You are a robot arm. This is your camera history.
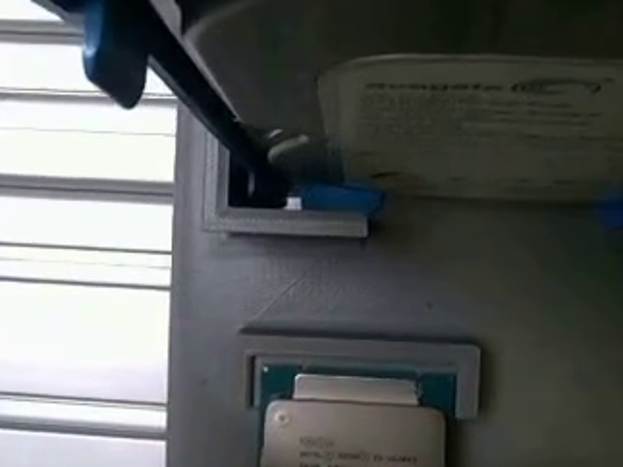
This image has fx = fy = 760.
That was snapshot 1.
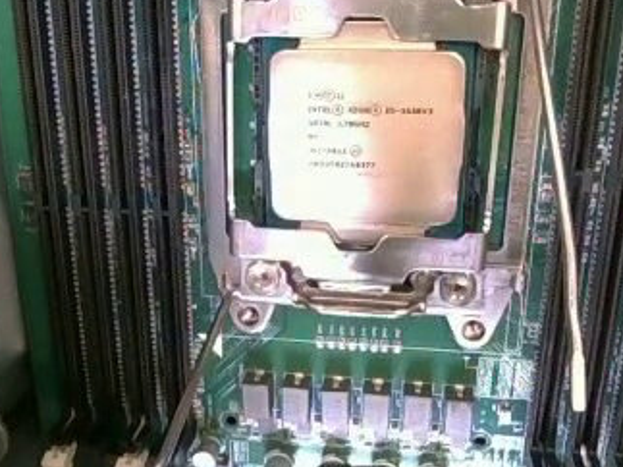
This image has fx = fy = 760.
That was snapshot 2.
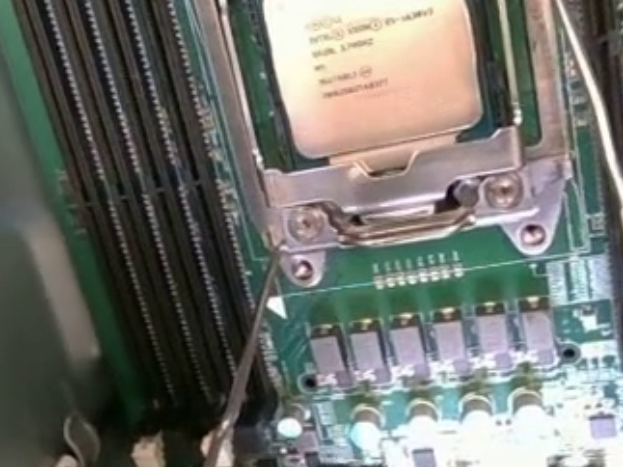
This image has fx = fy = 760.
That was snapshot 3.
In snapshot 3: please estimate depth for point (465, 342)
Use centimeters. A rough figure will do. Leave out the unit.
19

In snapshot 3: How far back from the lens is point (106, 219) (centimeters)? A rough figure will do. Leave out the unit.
20

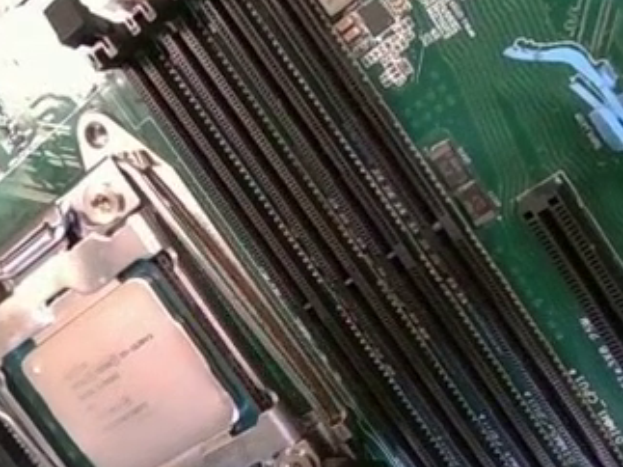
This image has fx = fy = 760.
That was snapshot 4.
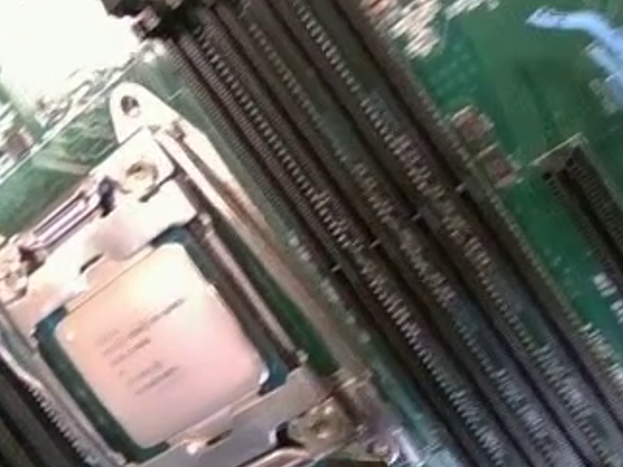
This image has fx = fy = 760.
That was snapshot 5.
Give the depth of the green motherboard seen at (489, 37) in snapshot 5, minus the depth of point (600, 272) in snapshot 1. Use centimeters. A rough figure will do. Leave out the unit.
-3

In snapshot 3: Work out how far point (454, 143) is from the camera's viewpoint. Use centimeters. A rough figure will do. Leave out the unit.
17

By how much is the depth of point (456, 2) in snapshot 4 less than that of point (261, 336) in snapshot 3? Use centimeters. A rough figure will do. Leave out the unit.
7

